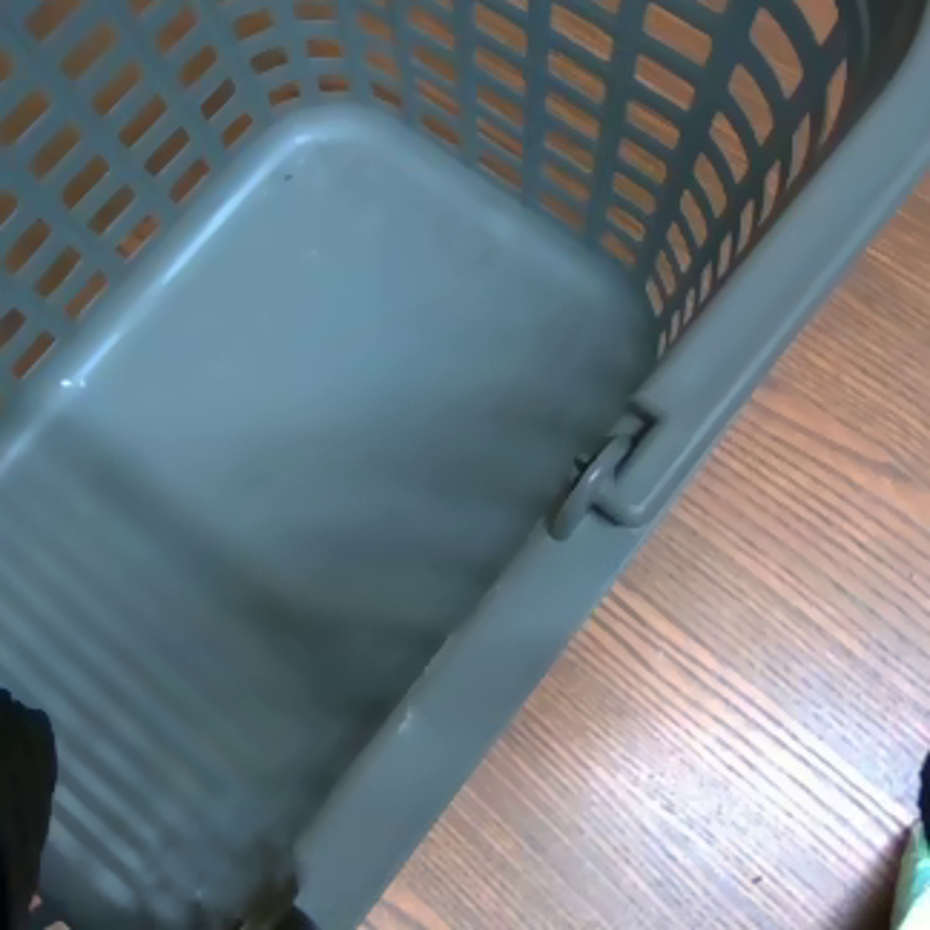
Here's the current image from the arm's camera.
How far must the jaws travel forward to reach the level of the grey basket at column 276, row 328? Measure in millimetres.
In the pointing direction, the distance still to close between the jaws and the grey basket is 344 millimeters.
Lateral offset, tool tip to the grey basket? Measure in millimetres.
Measured sideways from the fingers, the position of the grey basket is 96 millimeters to the left.
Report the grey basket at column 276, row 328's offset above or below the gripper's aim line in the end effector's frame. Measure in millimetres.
The up/down offset of the grey basket at column 276, row 328 from the tool axis, in gripper coordinates, is 85 millimeters down.
